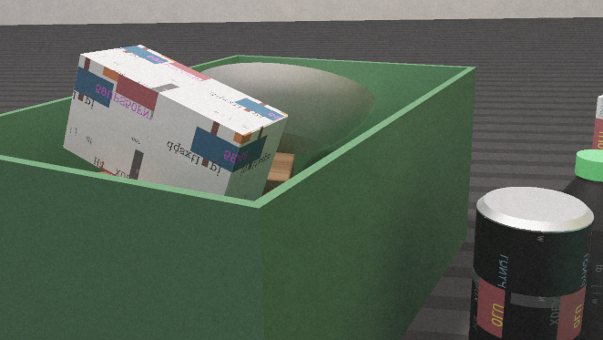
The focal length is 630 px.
[INFO] the bowl located at <304, 99> z distance from camera (meters): 0.508
[INFO] the can located at <528, 283> distance from viewpoint (meters): 0.372
[INFO] distance camera to the box located at <170, 125> (meters): 0.387
[INFO] range to the spot at <141, 272> (meters): 0.305
[INFO] the bowl located at <304, 99> / the spot at <403, 97> distance (meters): 0.143
[INFO] farther of the spot at <429, 186> and the spot at <541, 152>: spot at <541, 152>
[INFO] more distant: the spot at <48, 327> or the spot at <536, 43>: spot at <536, 43>
[INFO] estimated depth of the spot at <502, 221> (meters): 0.372
